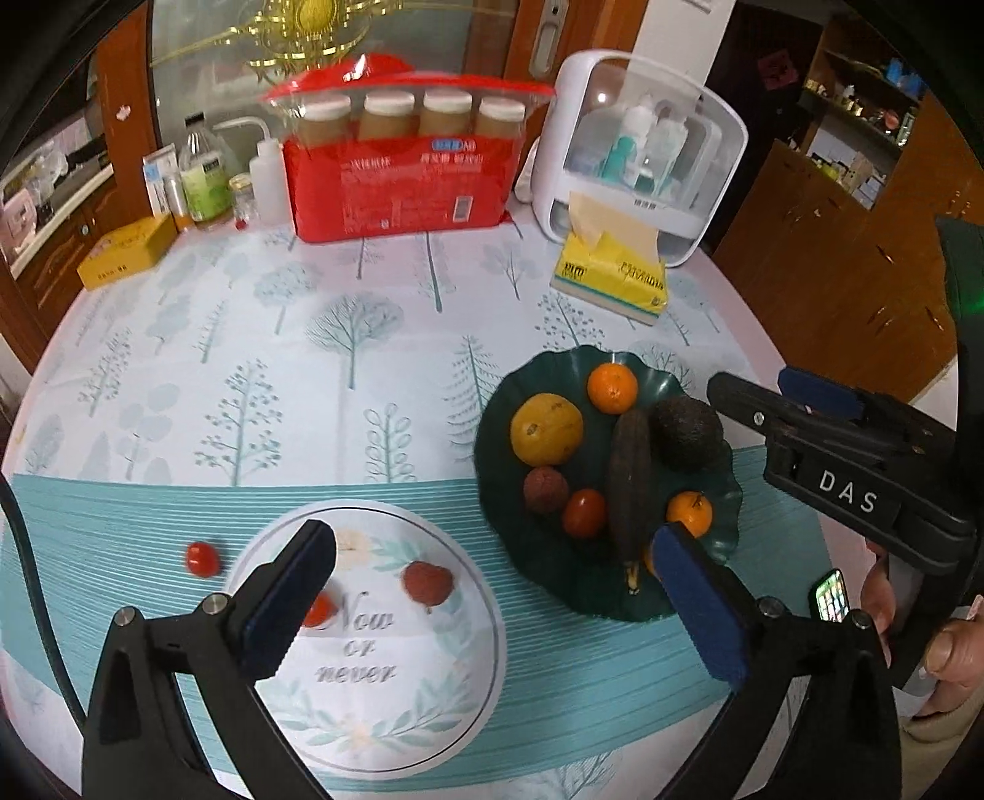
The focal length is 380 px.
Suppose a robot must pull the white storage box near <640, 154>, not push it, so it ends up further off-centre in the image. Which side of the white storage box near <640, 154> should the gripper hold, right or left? right
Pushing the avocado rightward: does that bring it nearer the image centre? no
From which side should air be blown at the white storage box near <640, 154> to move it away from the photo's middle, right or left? left
